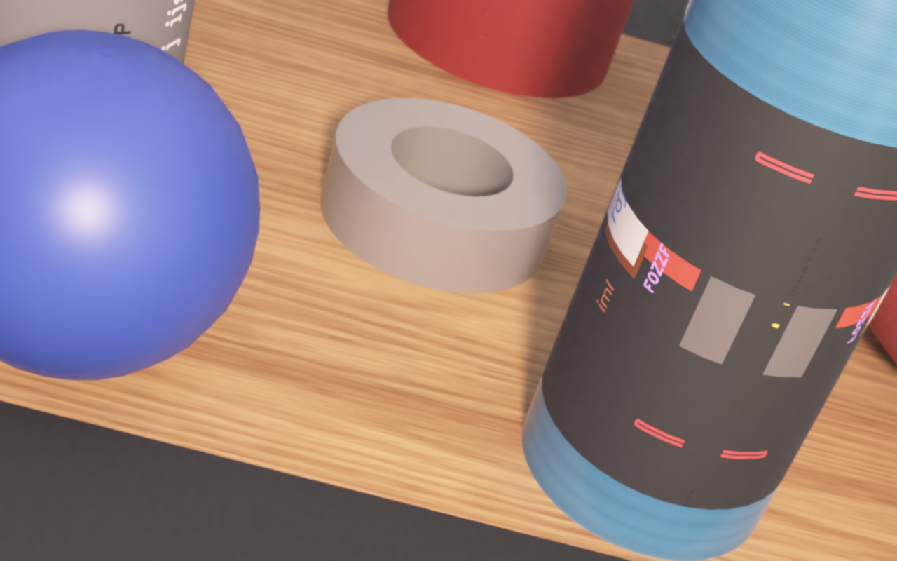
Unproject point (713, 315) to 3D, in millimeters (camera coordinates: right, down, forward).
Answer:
(47, 6, 248)

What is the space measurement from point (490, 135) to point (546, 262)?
3.7 centimetres

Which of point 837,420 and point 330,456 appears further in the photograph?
point 837,420

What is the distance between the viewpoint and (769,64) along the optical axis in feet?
0.737

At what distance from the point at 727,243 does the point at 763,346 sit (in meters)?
0.022

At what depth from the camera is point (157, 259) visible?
0.242 m

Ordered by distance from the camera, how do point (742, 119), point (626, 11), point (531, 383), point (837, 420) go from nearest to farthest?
1. point (742, 119)
2. point (531, 383)
3. point (837, 420)
4. point (626, 11)

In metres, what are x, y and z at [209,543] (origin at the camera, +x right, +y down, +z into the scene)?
(-0.043, 0.048, 0.252)

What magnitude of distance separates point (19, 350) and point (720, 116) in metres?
0.130

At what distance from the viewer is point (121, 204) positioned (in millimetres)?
237

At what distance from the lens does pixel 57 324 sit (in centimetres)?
24.3

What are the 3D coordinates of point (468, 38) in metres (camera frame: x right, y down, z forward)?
(0.006, -0.074, 0.424)

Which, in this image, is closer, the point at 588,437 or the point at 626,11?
the point at 588,437

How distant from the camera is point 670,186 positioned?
245mm

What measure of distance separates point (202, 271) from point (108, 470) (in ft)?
0.142

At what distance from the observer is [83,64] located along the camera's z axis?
9.64 inches

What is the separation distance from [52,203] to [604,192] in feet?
0.647

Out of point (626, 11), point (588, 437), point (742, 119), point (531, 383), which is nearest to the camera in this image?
point (742, 119)

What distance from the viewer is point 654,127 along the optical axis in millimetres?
250

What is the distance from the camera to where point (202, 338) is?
298mm

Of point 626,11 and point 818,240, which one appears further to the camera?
point 626,11

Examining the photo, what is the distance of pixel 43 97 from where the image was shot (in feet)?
0.784

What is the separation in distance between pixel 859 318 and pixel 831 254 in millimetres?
21
